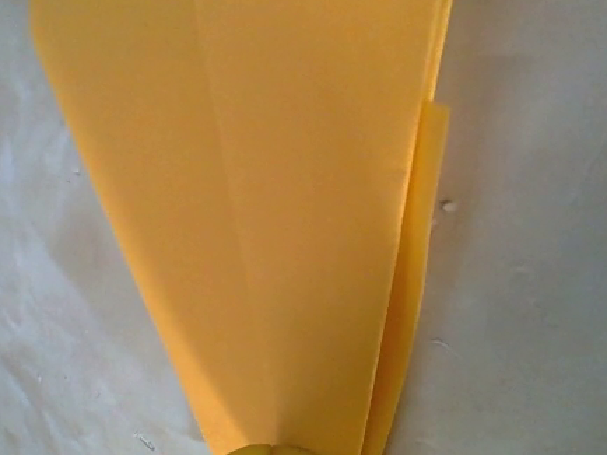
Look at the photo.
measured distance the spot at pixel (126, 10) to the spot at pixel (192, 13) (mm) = 18
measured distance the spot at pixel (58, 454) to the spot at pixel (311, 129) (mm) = 129
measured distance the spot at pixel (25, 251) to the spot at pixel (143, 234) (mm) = 57
